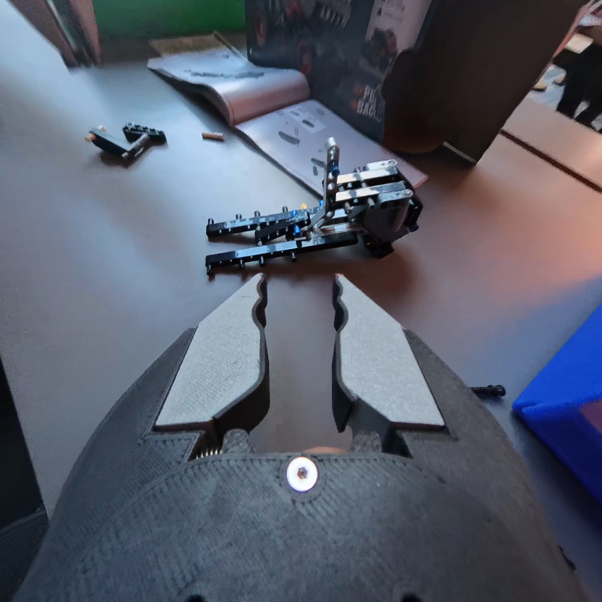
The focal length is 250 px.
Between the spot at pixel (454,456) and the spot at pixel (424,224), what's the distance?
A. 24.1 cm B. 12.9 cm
A. 24.1 cm
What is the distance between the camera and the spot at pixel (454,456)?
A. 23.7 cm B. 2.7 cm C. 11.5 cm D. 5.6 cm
D. 5.6 cm
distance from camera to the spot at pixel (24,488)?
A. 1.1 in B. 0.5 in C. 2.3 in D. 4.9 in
D. 4.9 in
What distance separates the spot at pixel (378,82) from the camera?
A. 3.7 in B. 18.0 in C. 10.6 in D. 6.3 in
C. 10.6 in
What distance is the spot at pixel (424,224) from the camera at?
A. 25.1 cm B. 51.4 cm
A. 25.1 cm
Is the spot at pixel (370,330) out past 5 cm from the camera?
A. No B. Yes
B. Yes
